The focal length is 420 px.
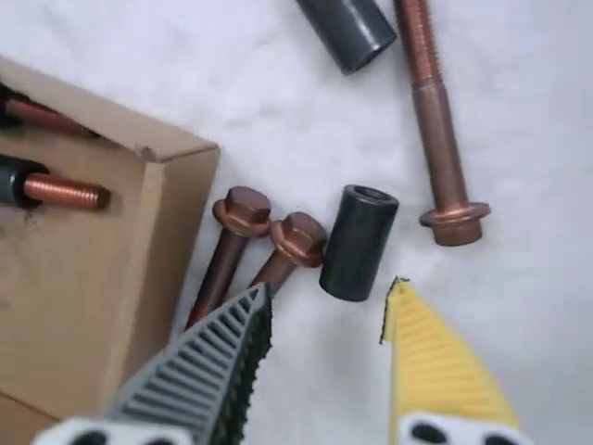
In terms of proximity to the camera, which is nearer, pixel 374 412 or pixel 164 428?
pixel 164 428

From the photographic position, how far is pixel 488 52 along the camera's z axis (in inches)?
5.18

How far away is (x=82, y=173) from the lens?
17.6cm

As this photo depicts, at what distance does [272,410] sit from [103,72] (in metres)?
0.16

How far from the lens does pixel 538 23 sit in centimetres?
12.7

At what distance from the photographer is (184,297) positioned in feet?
0.61

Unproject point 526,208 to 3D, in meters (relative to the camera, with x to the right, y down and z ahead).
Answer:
(0.076, -0.005, 0.140)

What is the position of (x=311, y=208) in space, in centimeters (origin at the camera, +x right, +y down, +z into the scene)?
(0.6, -0.5, 15.7)

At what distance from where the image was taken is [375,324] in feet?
0.54

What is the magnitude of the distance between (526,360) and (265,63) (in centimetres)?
14.2

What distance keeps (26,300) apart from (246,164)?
0.13 metres

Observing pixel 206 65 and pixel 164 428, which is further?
pixel 206 65

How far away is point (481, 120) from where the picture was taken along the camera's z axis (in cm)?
13.7

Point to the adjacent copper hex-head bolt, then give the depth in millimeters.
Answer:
(296, 239), 150 millimeters

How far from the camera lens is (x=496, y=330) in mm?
152

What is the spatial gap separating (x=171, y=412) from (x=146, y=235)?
2.39 inches

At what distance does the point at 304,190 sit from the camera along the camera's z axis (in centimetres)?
15.6

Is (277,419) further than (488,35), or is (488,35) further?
(277,419)

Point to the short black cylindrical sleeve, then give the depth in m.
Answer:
[360, 244], 0.142 m
